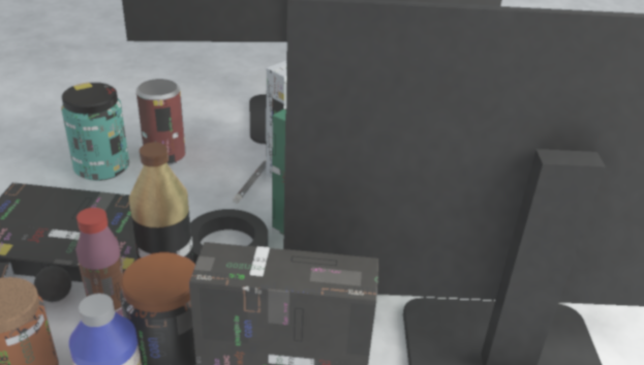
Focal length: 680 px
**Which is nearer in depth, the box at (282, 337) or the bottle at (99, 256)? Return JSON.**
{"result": "box"}

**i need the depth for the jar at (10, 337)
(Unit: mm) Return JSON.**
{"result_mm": 644}

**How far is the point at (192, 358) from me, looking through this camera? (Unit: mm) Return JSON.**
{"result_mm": 702}

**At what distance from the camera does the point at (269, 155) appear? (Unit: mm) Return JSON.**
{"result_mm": 1040}

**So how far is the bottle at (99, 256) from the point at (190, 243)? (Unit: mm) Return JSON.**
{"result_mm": 108}

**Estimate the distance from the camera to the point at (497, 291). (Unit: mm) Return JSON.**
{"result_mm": 711}

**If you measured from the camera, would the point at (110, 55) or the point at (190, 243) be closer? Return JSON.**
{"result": "point at (190, 243)"}

